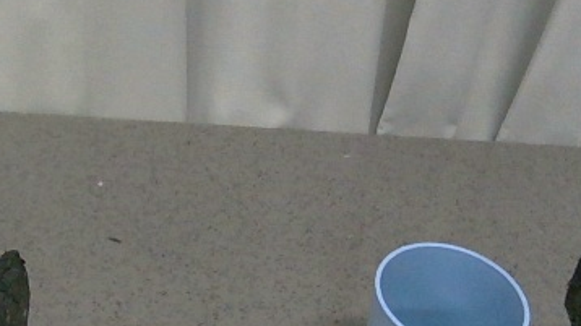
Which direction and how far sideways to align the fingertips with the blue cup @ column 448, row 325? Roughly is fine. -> Right 12 cm.
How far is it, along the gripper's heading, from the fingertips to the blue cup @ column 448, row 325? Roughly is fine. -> ~20 cm.
